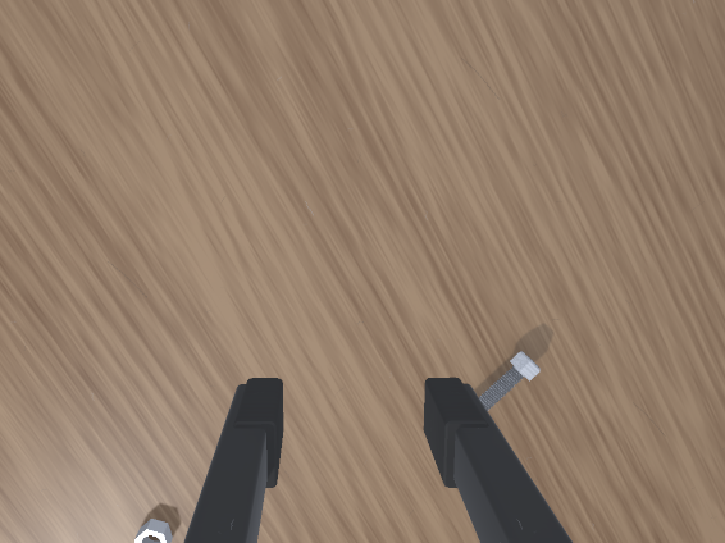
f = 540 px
Am I to the right of the nut at (154, 530), meaning I should slide left? Format: JSON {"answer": true}
Using the camera on the wrist, should the hand be nudged up or down to point right at the nut at (154, 530)? Format: JSON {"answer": "down"}
What does the arm have to do, in the gripper's frame, to bring its fingertips to point (196, 418)? I need it in mm. Format: JSON Positive means left and up and forward. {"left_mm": 73, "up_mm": -63, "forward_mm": 113}
At what distance from the camera does point (186, 320) appear? I need it in mm. Format: JSON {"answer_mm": 268}
the bolt at (510, 379) less than 91 millimetres from the end effector fingertips
Format: JSON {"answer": false}
